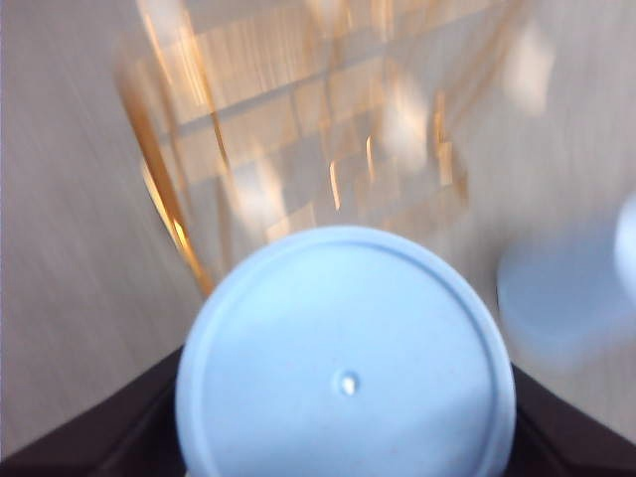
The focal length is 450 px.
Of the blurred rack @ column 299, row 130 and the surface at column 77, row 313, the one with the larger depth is the blurred rack @ column 299, row 130.
